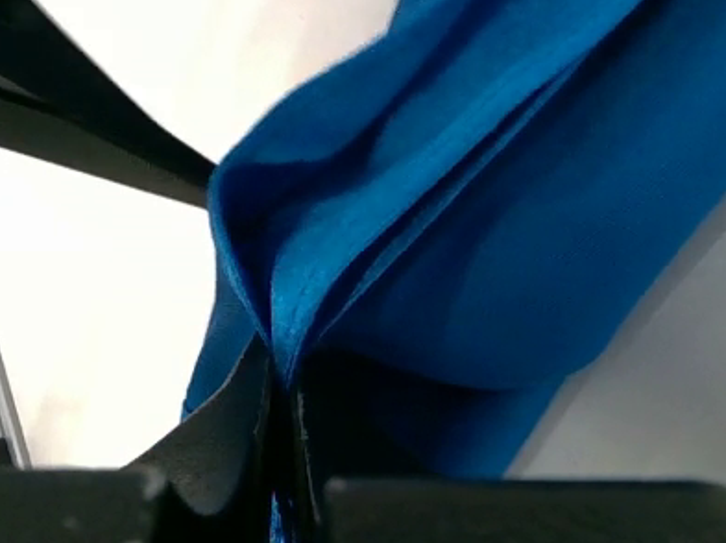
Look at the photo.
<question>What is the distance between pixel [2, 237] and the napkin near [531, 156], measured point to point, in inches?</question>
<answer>16.5in</answer>
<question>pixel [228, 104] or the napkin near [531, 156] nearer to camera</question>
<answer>the napkin near [531, 156]</answer>
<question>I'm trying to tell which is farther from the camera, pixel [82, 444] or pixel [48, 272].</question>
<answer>pixel [48, 272]</answer>
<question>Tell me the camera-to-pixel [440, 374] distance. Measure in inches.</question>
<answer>5.1in</answer>
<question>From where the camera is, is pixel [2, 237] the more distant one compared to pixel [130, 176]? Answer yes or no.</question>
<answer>yes</answer>
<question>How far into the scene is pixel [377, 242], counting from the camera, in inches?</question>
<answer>4.4in</answer>
